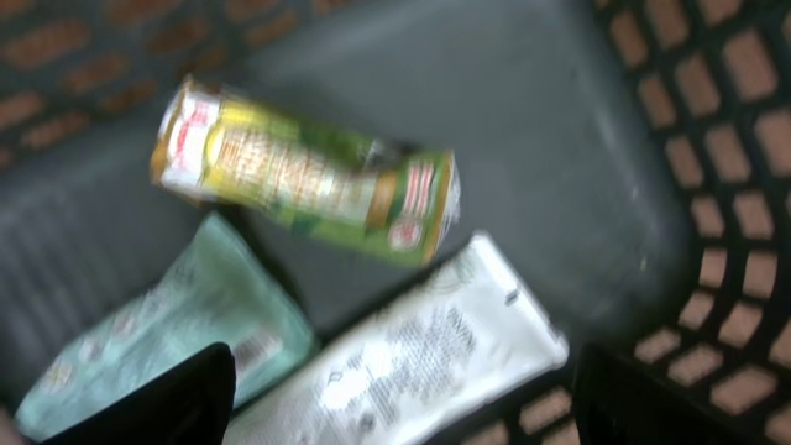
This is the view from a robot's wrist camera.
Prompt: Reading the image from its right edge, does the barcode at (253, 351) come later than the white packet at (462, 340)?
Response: yes

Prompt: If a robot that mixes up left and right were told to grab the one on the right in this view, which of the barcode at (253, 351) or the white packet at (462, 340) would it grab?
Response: the barcode

